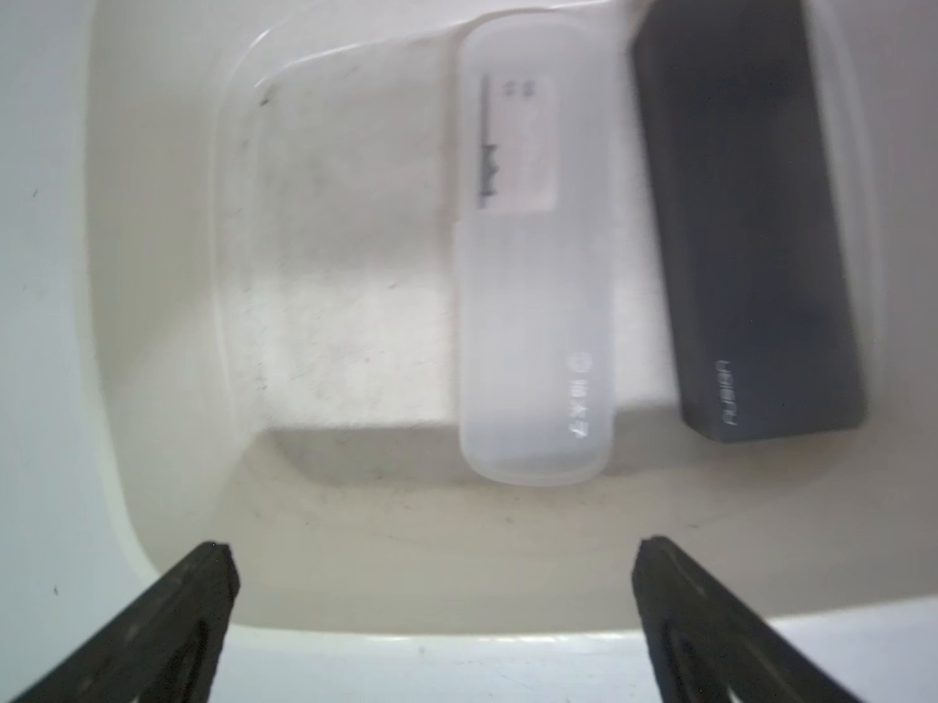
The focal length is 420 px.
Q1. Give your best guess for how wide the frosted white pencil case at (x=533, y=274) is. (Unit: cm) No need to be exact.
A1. 8

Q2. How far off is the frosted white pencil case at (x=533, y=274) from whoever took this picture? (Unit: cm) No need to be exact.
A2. 23

